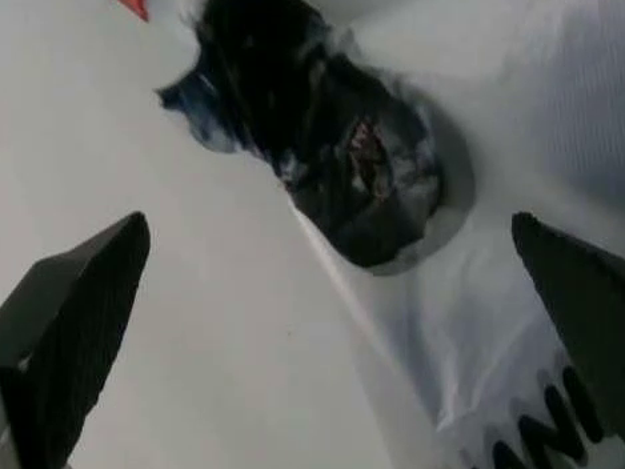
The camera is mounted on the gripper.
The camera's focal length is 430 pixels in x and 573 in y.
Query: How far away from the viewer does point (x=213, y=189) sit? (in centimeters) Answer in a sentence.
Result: Looking through the camera, point (x=213, y=189) is about 25.1cm away.
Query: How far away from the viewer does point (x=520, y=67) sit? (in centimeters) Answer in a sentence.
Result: Looking through the camera, point (x=520, y=67) is about 12.5cm away.
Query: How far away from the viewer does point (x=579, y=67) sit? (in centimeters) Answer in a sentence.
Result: Looking through the camera, point (x=579, y=67) is about 11.7cm away.
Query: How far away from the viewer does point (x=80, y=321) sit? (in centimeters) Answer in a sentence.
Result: Looking through the camera, point (x=80, y=321) is about 8.5cm away.
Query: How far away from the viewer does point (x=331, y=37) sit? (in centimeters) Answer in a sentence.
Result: Looking through the camera, point (x=331, y=37) is about 15.3cm away.
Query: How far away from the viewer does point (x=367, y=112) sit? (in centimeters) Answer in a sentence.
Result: Looking through the camera, point (x=367, y=112) is about 15.1cm away.
